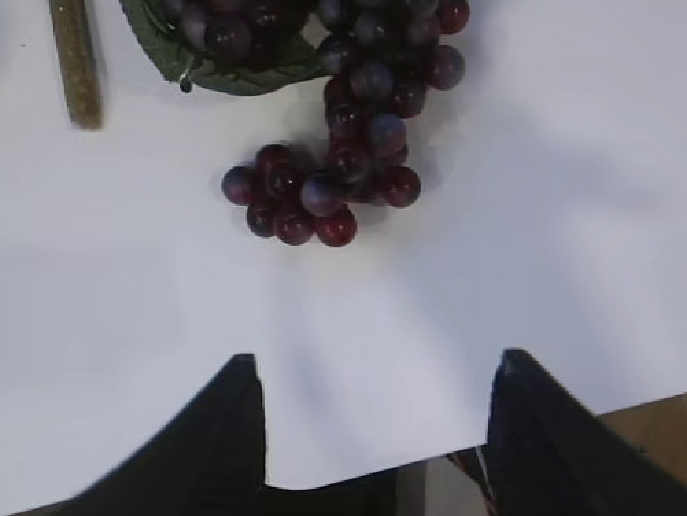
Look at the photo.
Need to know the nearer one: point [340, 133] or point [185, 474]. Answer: point [185, 474]
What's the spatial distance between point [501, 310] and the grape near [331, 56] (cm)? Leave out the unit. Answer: 13.9
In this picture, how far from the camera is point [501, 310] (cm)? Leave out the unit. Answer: 31.3
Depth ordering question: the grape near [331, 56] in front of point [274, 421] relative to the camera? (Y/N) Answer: Y.
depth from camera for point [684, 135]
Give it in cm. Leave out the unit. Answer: 29.5
